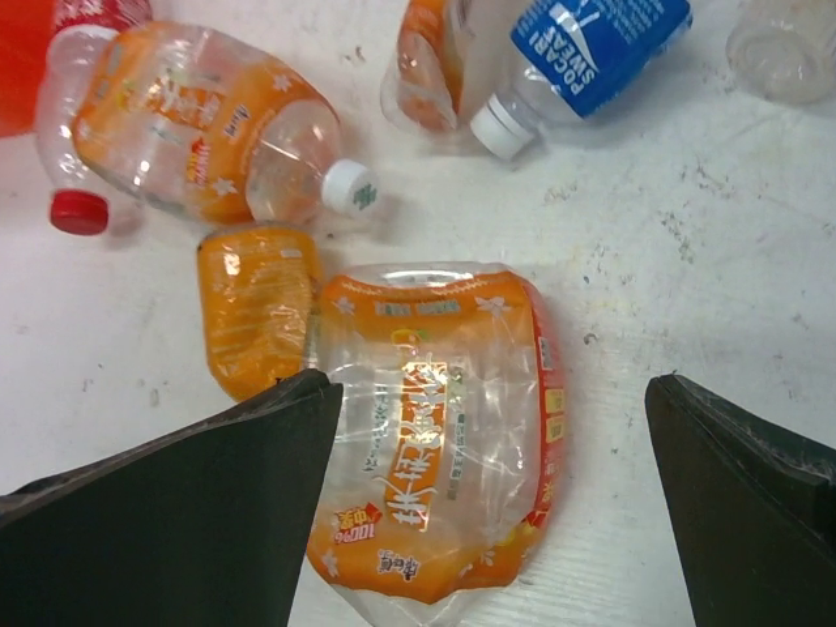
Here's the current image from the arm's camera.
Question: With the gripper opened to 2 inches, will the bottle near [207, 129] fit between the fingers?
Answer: no

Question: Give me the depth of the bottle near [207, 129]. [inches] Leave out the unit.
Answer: 11.7

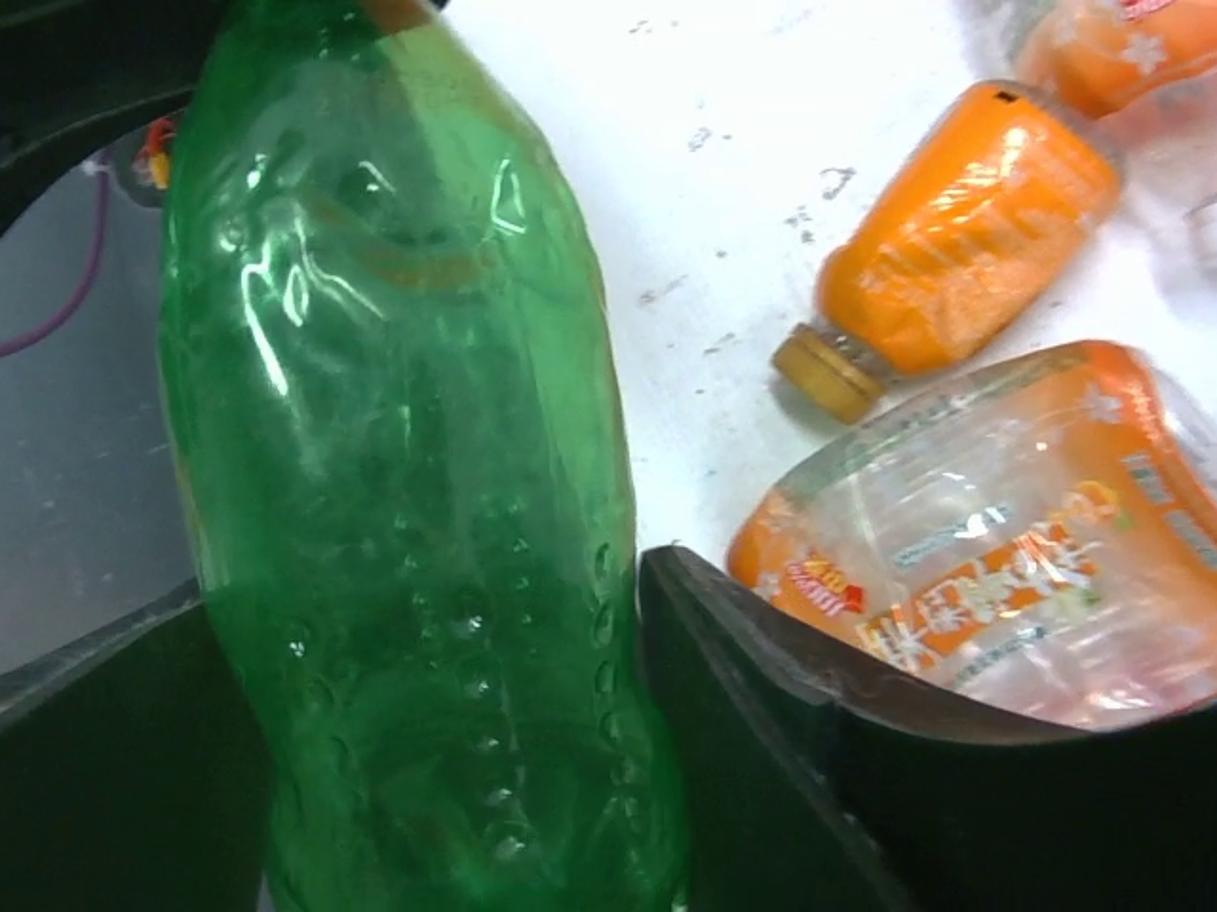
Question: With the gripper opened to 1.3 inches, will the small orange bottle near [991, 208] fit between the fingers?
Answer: no

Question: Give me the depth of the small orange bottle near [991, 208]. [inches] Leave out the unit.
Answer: 10.2

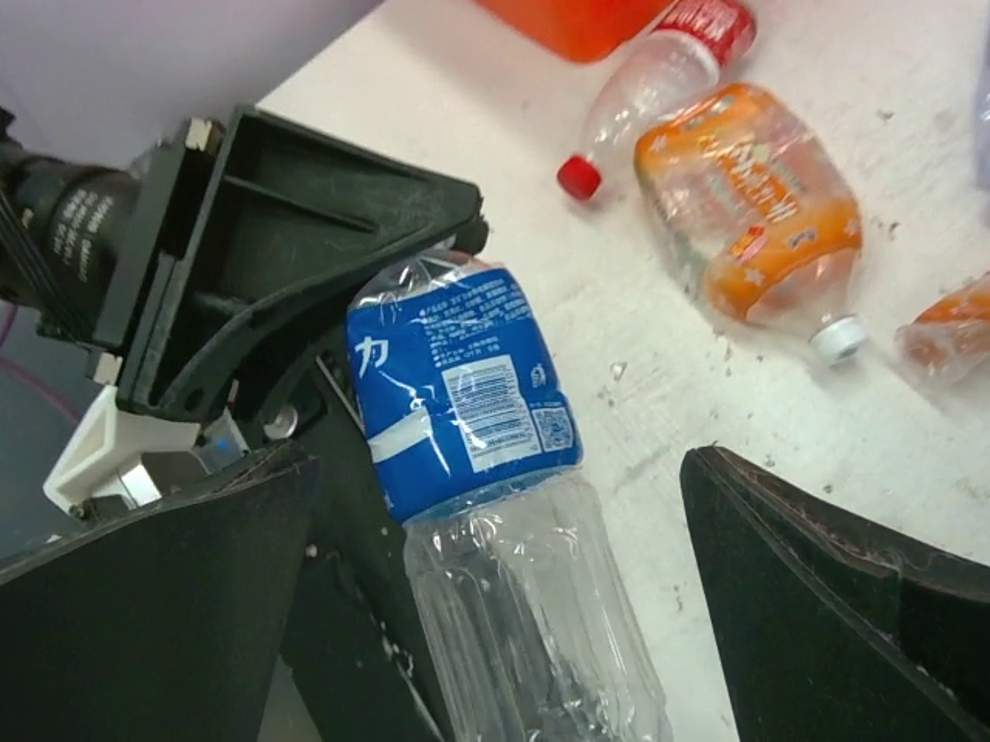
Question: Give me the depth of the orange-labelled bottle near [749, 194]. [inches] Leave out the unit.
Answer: 16.6

